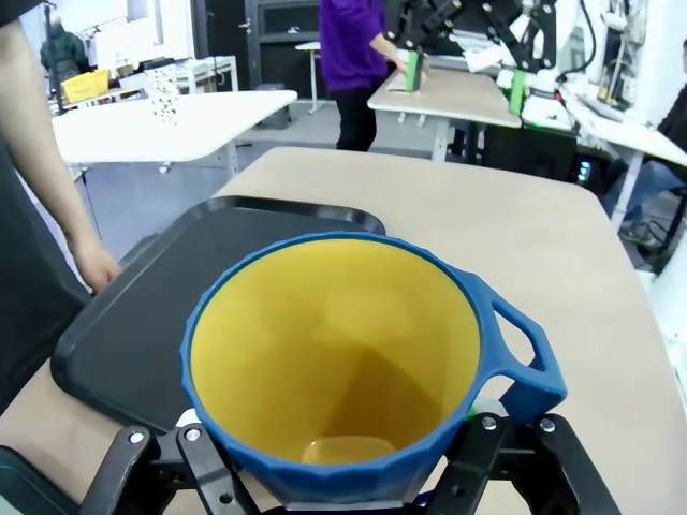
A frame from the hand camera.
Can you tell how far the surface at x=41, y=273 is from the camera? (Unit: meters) 0.33
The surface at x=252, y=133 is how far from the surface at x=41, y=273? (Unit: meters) 3.53
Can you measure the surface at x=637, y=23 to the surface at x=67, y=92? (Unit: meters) 5.30
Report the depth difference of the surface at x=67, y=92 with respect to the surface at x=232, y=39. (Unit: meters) -1.86
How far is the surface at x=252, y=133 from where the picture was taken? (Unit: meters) 3.57
